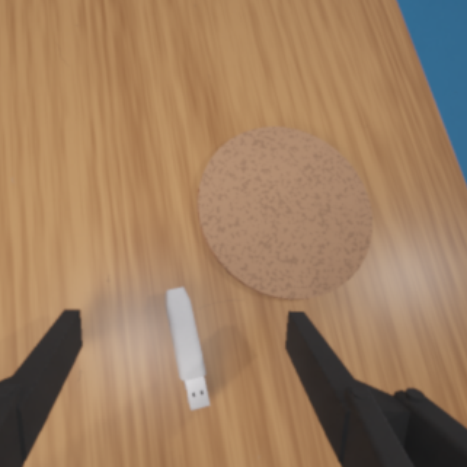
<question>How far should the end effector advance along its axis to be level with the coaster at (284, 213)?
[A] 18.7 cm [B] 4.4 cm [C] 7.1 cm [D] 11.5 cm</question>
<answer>[B] 4.4 cm</answer>
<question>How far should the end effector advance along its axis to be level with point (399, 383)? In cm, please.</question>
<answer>1.2 cm.</answer>
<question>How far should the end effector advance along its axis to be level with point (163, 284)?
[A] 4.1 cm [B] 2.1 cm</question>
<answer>[B] 2.1 cm</answer>
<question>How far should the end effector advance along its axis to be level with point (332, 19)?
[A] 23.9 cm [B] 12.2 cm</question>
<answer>[B] 12.2 cm</answer>
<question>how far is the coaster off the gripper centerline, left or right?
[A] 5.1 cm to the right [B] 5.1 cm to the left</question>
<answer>[A] 5.1 cm to the right</answer>
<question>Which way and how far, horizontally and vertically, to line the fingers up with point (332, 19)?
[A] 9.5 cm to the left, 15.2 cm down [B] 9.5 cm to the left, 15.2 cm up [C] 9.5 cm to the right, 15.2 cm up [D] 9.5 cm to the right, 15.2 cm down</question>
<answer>[C] 9.5 cm to the right, 15.2 cm up</answer>
